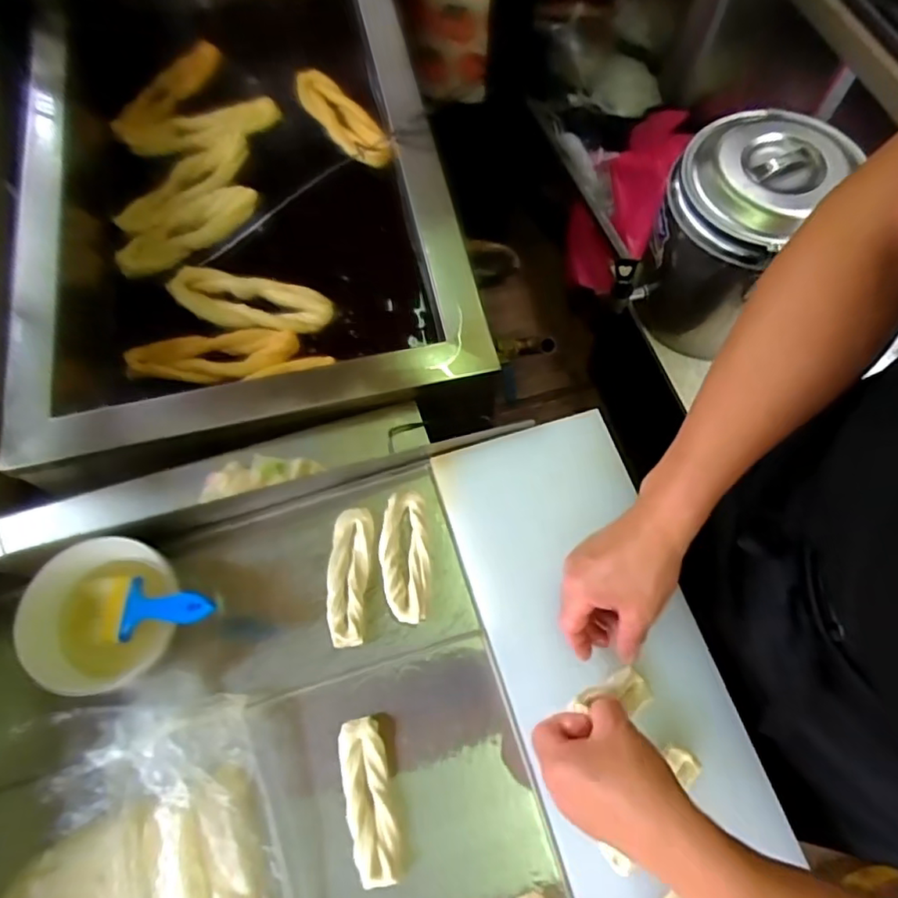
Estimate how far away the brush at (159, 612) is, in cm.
51.2
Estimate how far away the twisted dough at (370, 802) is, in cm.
51.2
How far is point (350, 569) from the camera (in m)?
0.560
